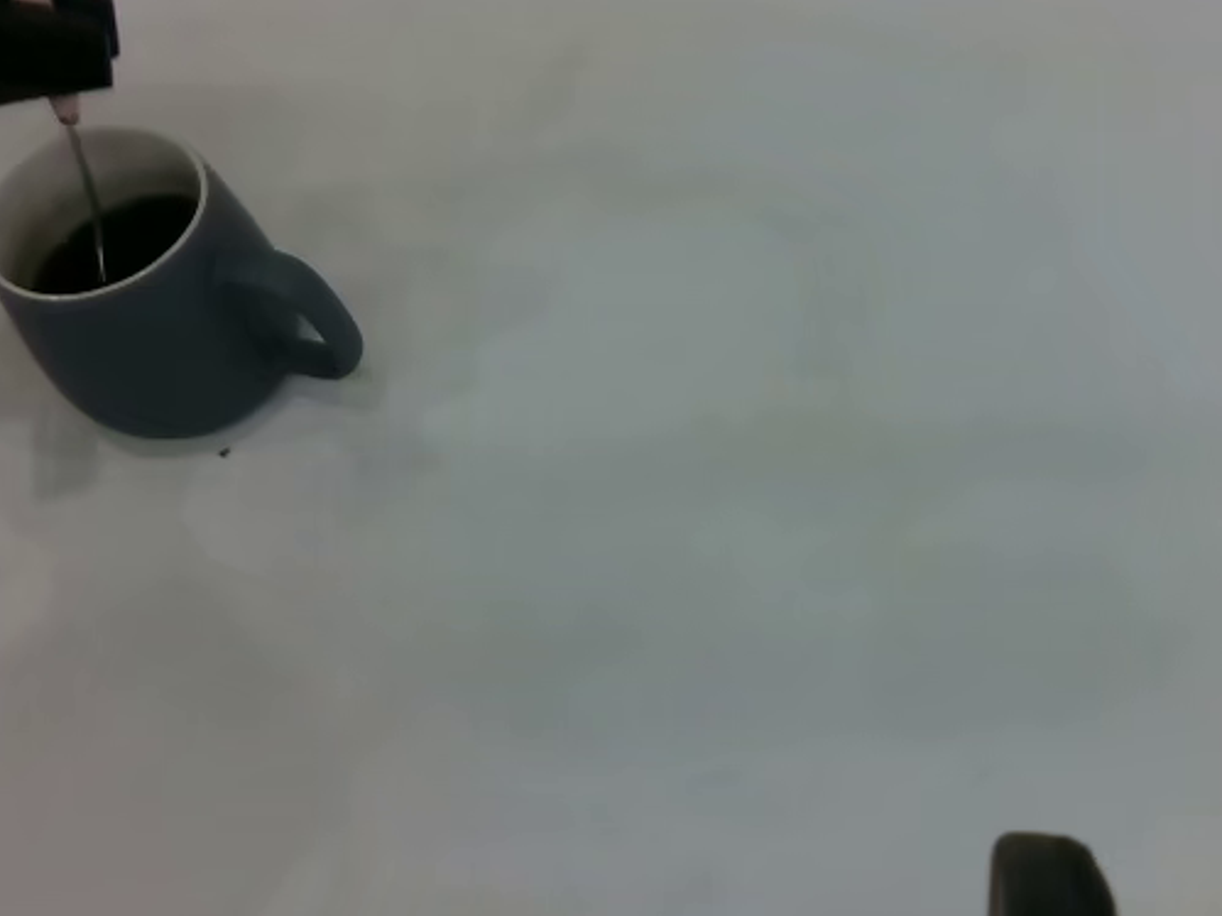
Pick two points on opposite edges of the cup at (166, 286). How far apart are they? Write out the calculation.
Actual size ≈ 9.3 cm
Edge pixels: (61, 392), (245, 208)
Apparent size = √((245 - 61)² + (392 - 208)²) = 260 px
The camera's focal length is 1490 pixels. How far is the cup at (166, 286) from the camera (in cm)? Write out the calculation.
Distance from the camera = focal length × actual size / apparent size = 1490 × 9.3 / 260 = 53.3 cm
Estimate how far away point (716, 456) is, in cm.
54.8
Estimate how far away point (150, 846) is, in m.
0.485
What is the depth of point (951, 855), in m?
0.473
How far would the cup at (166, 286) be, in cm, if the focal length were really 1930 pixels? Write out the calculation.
Distance from the camera = focal length × actual size / apparent size = 1930 × 9.3 / 260 = 69.0 cm
